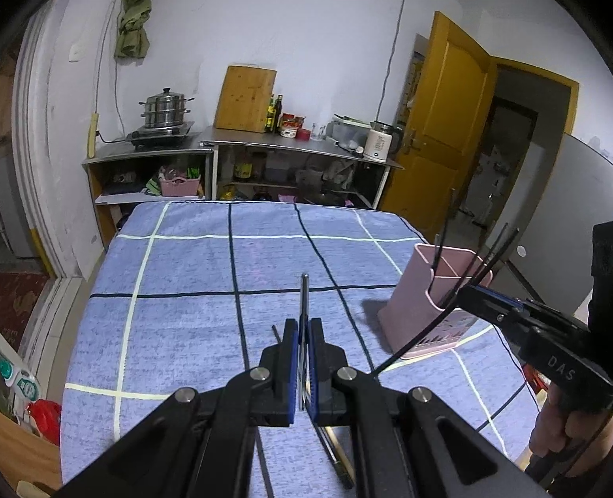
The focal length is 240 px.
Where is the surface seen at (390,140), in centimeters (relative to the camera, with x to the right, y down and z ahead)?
(48.7, -63.8, 126.3)

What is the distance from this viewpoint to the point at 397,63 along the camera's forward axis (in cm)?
133.8

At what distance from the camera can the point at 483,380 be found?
0.285 metres

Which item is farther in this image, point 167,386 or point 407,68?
point 407,68

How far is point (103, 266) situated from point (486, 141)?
4090 millimetres

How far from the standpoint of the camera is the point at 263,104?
130.1 cm

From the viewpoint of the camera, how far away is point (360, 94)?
1.464 m

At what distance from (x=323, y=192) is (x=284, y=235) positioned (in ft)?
3.565

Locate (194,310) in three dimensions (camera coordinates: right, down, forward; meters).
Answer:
(-0.156, 0.084, 0.305)

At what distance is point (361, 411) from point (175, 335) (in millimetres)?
284

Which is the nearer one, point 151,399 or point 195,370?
point 151,399

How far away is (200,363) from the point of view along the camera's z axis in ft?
0.812

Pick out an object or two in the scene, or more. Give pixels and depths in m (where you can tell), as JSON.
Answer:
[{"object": "blue checked tablecloth", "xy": [178, 307], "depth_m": 0.301}, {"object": "thin silver metal chopstick", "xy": [304, 295]}, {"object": "yellow door", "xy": [443, 122], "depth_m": 1.346}, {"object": "steel counter", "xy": [297, 145], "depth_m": 1.223}]

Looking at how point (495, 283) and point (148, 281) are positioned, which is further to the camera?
point (495, 283)

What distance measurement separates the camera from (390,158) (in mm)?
1380

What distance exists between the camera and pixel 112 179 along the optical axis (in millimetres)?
1012

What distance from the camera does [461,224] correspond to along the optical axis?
3018mm

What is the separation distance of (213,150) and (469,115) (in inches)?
71.11
